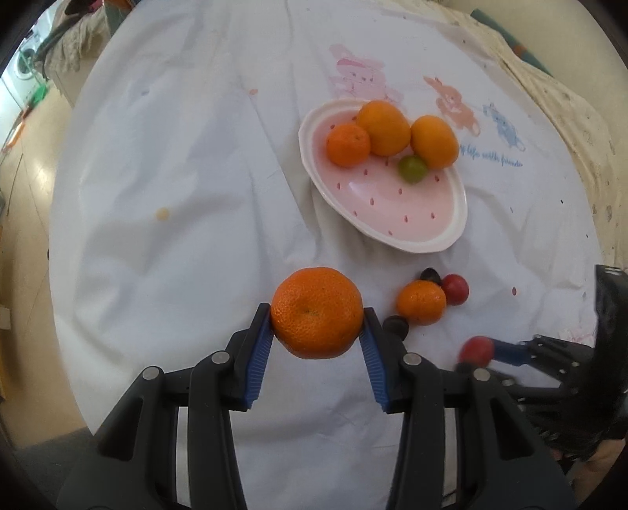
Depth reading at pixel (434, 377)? 0.065 metres
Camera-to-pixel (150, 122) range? 0.170 metres
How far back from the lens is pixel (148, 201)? 0.150 metres
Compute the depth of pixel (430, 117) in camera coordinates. 0.212 metres
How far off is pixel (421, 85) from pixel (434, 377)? 0.418 metres
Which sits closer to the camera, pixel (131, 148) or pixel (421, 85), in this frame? pixel (131, 148)
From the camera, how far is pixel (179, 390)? 0.064 metres
